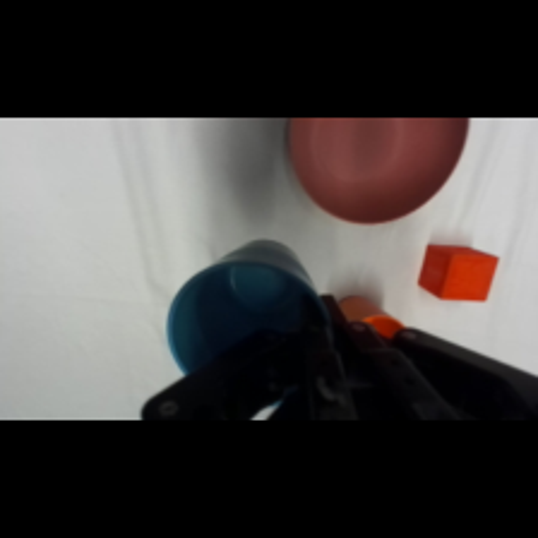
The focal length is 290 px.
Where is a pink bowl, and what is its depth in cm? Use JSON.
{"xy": [366, 171], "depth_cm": 34.6}
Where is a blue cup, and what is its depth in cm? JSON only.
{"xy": [262, 284], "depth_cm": 20.9}
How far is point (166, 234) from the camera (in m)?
0.363
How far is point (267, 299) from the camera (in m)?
0.210
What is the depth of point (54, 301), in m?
0.384
